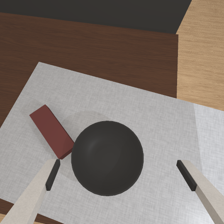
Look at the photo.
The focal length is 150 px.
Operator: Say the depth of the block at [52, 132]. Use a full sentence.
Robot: The block at [52, 132] has a depth from the camera of 376 millimetres.
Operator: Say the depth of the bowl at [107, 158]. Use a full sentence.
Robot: The bowl at [107, 158] has a depth from the camera of 381 millimetres.
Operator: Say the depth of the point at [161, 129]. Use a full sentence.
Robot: The point at [161, 129] has a depth from the camera of 414 millimetres.
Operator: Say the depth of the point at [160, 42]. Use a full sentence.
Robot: The point at [160, 42] has a depth from the camera of 526 millimetres.
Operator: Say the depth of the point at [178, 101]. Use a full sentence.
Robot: The point at [178, 101] has a depth from the camera of 444 millimetres.
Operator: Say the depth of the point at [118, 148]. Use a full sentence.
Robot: The point at [118, 148] has a depth from the camera of 391 millimetres.
